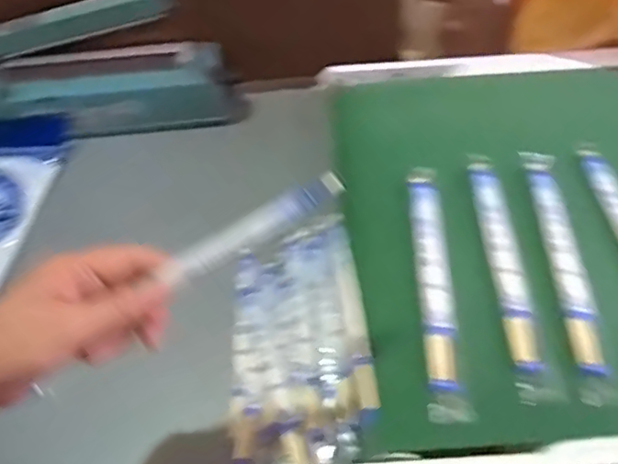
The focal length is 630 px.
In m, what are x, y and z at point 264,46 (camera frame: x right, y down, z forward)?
(-0.053, -0.219, 0.743)

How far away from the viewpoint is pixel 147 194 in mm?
780

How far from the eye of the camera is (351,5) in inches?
28.18

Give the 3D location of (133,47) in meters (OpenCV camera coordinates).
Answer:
(-0.202, -0.213, 0.731)

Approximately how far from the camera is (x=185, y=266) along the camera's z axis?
1.259 feet

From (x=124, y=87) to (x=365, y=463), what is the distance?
52.6 cm

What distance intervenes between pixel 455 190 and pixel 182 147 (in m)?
0.378

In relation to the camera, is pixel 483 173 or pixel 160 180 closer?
pixel 483 173

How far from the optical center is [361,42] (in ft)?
2.457

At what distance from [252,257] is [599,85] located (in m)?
0.384

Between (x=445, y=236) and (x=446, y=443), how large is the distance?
163mm

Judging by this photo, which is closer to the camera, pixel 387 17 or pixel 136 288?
pixel 136 288

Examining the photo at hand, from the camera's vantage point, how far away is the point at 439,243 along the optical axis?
492 millimetres

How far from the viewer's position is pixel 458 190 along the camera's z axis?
51.9cm

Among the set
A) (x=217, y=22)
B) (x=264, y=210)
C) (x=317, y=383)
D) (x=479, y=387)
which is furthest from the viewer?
(x=217, y=22)

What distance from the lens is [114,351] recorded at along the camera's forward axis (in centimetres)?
38.7

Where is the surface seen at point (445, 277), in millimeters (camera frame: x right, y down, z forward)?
(104, 34, 473)

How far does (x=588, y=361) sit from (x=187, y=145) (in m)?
0.520

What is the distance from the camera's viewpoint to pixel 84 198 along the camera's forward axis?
786 millimetres

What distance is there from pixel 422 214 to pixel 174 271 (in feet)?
0.709

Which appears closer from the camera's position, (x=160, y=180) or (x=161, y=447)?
(x=161, y=447)

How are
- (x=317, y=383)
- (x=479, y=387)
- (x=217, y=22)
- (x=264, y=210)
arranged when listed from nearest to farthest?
(x=264, y=210), (x=479, y=387), (x=317, y=383), (x=217, y=22)

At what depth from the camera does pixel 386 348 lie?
1.449 feet
